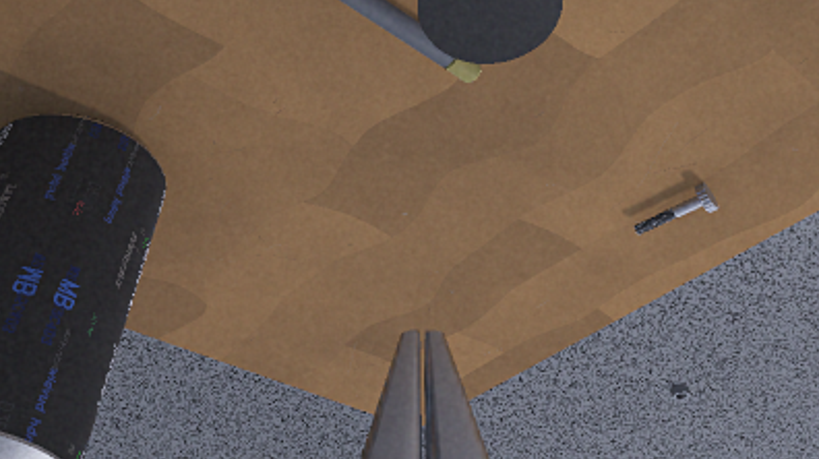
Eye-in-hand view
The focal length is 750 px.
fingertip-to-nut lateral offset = right 15.0 cm
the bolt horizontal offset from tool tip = right 10.9 cm
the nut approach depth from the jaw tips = 14.2 cm
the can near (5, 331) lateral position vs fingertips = left 11.8 cm
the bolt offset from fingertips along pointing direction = 13.4 cm
